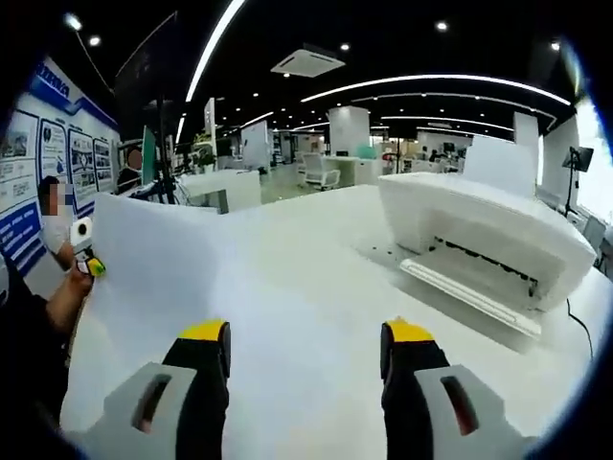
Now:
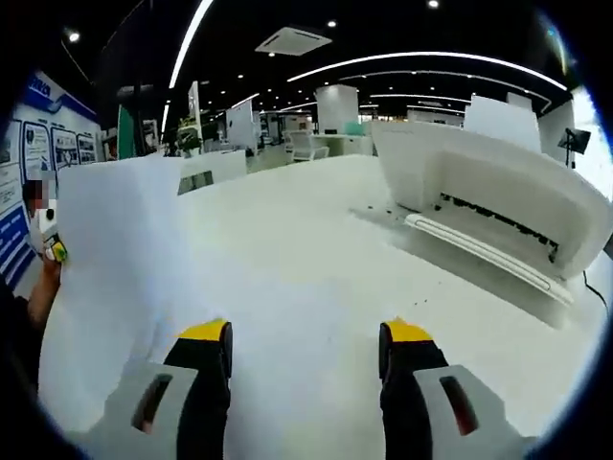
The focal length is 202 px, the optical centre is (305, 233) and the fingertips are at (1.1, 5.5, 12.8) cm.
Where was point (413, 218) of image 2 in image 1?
[407, 264]
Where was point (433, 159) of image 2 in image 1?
[428, 212]
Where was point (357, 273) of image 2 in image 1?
[360, 308]
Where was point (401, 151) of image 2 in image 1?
[401, 202]
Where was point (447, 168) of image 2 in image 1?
[440, 218]
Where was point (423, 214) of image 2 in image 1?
[418, 257]
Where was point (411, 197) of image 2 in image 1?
[409, 238]
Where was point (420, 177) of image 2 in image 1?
[417, 225]
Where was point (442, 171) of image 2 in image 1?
[436, 219]
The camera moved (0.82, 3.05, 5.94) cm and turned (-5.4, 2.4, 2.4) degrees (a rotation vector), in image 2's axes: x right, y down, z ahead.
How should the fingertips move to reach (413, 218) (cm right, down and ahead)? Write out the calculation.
In image 1: (407, 264)
Lens distortion: too large to triangulate
Depth ≈ 21.3 cm
Right of the camera ≈ 12.6 cm
Down from the camera ≈ -1.7 cm
Offset = (right, down, depth) - fingertips = (12.6, -1.7, 21.3) - (1.1, 5.5, 12.8) = (11.5, -7.2, 8.5) cm
Would the fingertips close on that exact spot? no
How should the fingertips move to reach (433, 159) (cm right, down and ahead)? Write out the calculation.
In image 1: (428, 212)
Lens distortion: too large to triangulate
Depth ≈ 21.4 cm
Right of the camera ≈ 16.8 cm
Down from the camera ≈ -9.7 cm
Offset = (right, down, depth) - fingertips = (16.8, -9.7, 21.4) - (1.1, 5.5, 12.8) = (15.7, -15.2, 8.6) cm
Would the fingertips close on that exact spot? no
